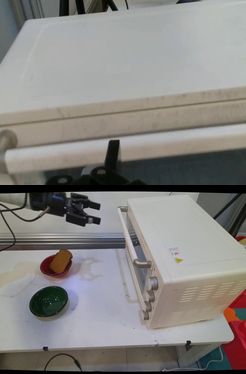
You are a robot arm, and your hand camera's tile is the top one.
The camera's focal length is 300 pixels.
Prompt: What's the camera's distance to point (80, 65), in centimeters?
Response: Approximately 40 centimeters.

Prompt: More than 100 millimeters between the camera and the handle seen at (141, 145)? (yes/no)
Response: Yes

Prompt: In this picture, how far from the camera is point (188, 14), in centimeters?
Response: Estimated at 53 centimeters.

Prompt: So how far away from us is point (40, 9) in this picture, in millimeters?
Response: About 1190 millimeters from the camera.

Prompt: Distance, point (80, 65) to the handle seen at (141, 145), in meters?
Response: Just about 0.16 meters.

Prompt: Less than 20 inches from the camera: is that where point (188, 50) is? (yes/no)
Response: Yes

